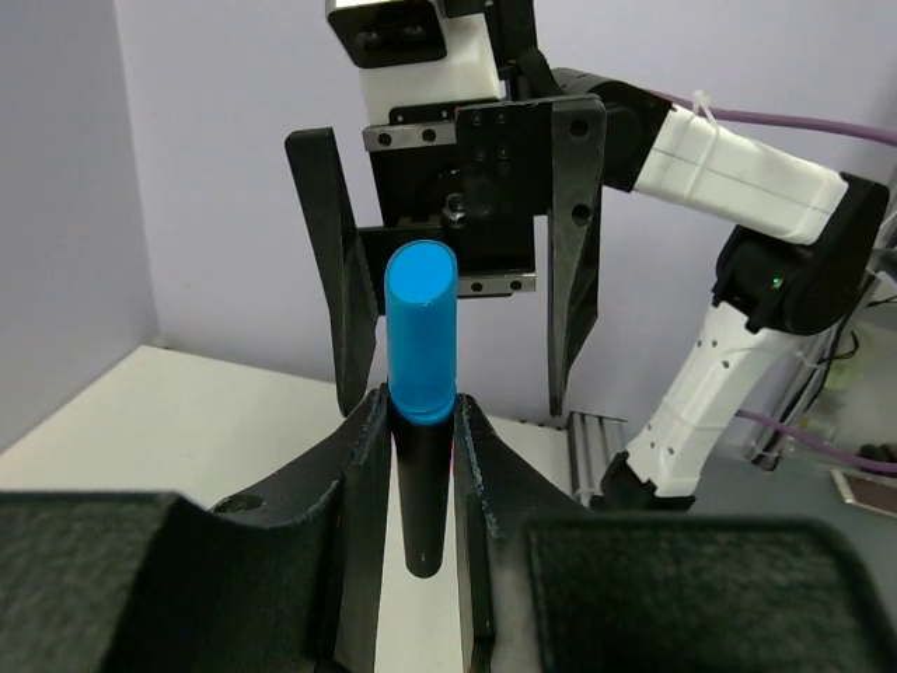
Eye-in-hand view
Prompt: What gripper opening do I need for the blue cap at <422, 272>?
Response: Probably around 0.015 m.

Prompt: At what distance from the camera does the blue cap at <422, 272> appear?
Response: Roughly 0.115 m.

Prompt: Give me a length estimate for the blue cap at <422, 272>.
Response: I'd guess 0.042 m.

